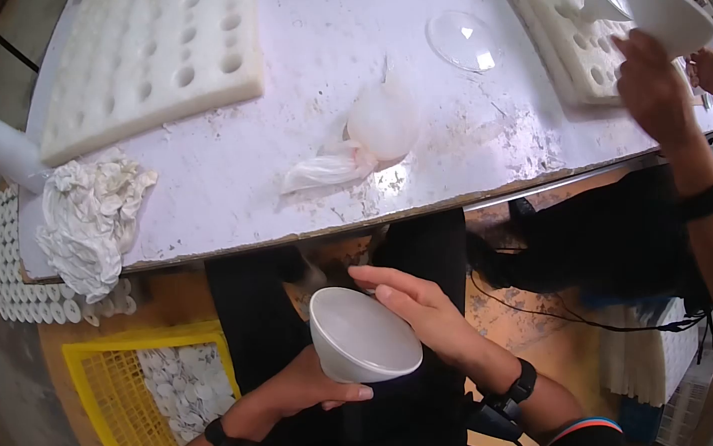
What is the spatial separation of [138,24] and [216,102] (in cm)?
21.3

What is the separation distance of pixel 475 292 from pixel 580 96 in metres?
0.888

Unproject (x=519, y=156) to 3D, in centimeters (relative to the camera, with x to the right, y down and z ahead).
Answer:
(21.1, -8.2, 35.1)

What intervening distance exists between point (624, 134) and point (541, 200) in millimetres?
854

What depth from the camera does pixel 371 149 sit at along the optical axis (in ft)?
1.002

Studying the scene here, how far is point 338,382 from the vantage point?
0.894 ft

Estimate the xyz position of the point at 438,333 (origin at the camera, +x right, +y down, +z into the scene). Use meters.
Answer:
(0.072, 0.098, 0.253)

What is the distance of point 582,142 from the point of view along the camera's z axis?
1.203 ft

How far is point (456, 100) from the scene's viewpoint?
35.0 cm

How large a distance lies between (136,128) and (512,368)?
0.497 meters

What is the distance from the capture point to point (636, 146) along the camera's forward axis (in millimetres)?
381

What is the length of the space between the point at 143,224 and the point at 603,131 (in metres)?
0.690

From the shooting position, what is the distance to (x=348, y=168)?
0.997ft

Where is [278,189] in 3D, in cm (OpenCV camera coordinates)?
(-8.3, -3.5, 32.0)

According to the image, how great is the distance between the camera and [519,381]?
0.819 feet

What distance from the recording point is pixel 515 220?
1134mm

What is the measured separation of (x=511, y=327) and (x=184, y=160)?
1.252 meters

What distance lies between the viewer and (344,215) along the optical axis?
1.065 ft
